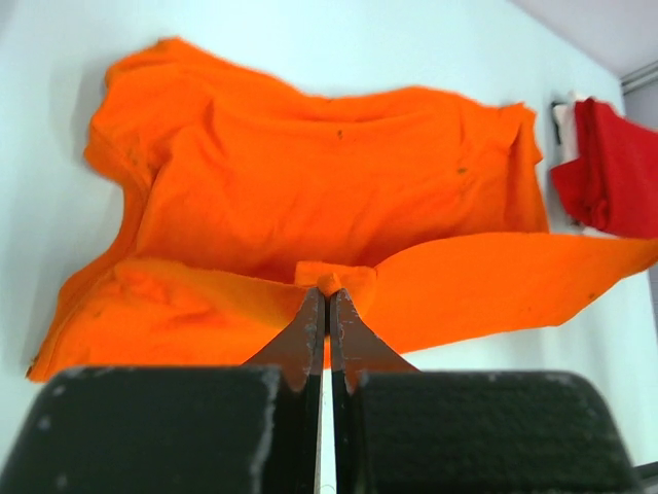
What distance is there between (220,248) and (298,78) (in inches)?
7.51

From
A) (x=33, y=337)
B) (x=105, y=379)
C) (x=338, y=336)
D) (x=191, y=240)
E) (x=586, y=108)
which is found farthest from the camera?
(x=586, y=108)

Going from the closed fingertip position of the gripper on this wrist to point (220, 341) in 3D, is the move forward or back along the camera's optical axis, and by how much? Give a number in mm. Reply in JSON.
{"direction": "forward", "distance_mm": 144}

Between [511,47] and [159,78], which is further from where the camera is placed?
[511,47]

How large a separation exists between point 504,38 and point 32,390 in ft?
2.316

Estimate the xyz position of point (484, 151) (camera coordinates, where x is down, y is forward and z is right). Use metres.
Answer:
(-0.123, 0.523, 0.201)

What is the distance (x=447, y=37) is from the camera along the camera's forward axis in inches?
21.02

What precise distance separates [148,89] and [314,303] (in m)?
0.242

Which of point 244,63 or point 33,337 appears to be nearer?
point 33,337

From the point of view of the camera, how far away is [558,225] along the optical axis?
1.939ft

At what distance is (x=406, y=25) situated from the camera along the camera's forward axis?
0.494 m

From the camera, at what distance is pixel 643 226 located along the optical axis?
1.842 ft

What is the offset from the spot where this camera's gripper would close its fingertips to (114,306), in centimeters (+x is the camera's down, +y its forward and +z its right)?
(2.1, 11.1, -13.8)

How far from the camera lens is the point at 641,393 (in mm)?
637

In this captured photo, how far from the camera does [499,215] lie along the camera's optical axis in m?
0.519

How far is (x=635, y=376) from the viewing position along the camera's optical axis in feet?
2.086

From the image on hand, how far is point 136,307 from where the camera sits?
26.8cm

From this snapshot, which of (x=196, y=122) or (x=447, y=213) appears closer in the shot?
(x=196, y=122)

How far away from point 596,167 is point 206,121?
1.734 feet

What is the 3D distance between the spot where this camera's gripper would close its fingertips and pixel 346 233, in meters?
0.240

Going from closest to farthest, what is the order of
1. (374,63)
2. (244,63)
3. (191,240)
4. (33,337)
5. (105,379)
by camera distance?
(105,379) < (33,337) < (191,240) < (244,63) < (374,63)

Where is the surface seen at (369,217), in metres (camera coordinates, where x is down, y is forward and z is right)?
(-0.029, 0.404, 0.040)

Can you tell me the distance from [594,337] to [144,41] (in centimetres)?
67.6

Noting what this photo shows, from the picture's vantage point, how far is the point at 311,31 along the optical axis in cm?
41.3

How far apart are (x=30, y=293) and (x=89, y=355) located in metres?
0.056

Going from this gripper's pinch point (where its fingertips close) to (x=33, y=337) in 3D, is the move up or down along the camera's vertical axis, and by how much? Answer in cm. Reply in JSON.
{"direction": "down", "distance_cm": 4.0}

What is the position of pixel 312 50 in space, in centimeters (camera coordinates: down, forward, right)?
(-19.9, 41.0, -1.8)
